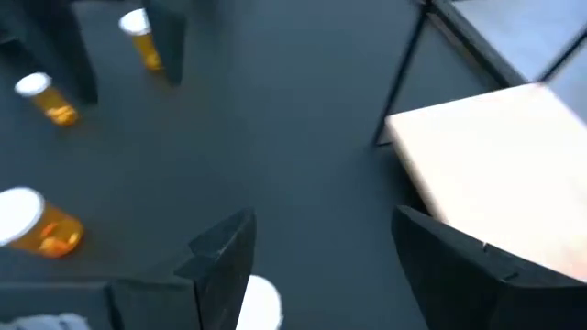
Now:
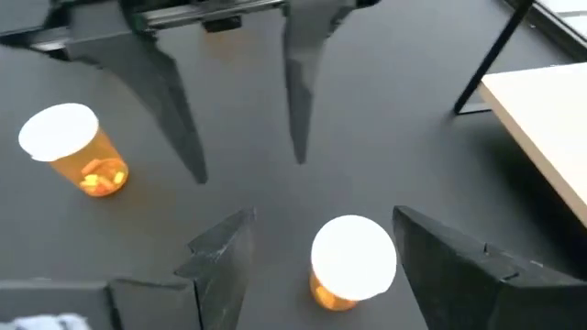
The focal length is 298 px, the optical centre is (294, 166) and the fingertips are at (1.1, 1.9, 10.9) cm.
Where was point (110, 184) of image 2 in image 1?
[65, 245]
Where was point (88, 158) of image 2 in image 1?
[44, 224]
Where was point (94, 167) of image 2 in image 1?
[51, 229]
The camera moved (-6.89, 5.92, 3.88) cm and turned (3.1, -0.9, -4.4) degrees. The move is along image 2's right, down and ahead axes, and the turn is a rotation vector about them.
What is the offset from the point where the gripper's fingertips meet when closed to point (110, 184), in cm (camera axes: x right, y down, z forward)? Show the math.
Match in image 1: (65, 245)
Lens distortion: small
With the camera's turn undone = (65, 245) rotated by (-3.1, 0.9, 4.4) degrees = (63, 244)
Shift in y = 244 - 184 = 60 px
Pixels from centre = 244 - 166 = 78 px
Depth = (focal length × move down - pixels from centre × move ahead) / shift = (298 × 5.92 - 78 × 3.88) / 60 = (1764.16 - 302.64) / 60 = 1461.52 / 60 = 24.4 cm
Right of the camera ≈ -15.3 cm
Down from the camera ≈ 1.5 cm
From the fingertips = (right, down, depth) - fingertips = (-15.3, 1.5, 24.4) - (1.1, 1.9, 10.9) = (-16.4, -0.4, 13.5) cm
Between the fingers? no
